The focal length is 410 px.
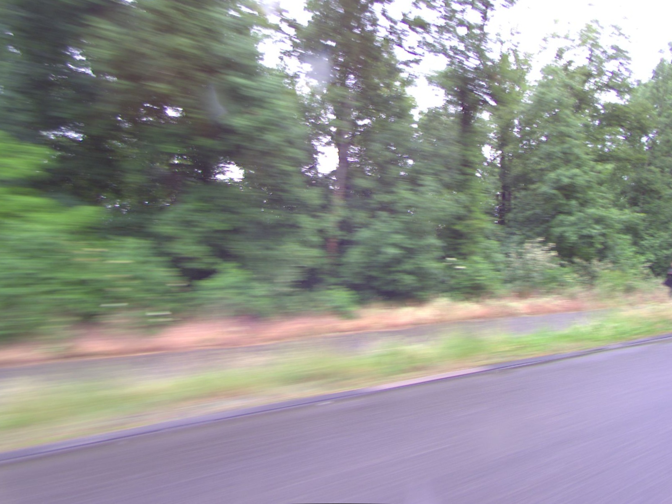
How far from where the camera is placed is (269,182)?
43.2ft

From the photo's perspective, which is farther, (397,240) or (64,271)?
(397,240)

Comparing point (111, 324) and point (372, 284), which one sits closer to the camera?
point (111, 324)

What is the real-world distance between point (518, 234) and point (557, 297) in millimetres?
7134

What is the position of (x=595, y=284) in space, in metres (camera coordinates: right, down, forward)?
(10.41, 1.27, 16.43)

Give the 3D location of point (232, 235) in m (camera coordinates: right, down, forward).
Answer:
(-2.75, -0.42, 11.12)

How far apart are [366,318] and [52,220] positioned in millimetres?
7507

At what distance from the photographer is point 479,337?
24.3 ft

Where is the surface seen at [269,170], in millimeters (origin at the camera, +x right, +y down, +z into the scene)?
(-1915, -2237, 11896)

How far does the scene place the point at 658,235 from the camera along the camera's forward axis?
24.0m

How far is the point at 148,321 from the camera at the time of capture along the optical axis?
29.3 ft

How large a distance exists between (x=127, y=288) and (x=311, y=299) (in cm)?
578

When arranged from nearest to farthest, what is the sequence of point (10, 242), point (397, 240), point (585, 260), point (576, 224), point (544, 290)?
point (10, 242), point (397, 240), point (544, 290), point (576, 224), point (585, 260)

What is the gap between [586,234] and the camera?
757 inches

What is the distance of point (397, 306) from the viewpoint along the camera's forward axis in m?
13.3

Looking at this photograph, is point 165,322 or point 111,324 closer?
point 111,324

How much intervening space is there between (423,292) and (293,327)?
20.2 feet

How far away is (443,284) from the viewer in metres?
17.0

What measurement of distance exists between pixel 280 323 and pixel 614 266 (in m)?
18.3

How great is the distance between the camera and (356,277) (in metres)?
13.8

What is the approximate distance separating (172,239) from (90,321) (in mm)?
2640

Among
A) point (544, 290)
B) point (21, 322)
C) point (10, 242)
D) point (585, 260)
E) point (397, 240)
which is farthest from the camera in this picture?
point (585, 260)

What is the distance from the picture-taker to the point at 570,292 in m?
16.1
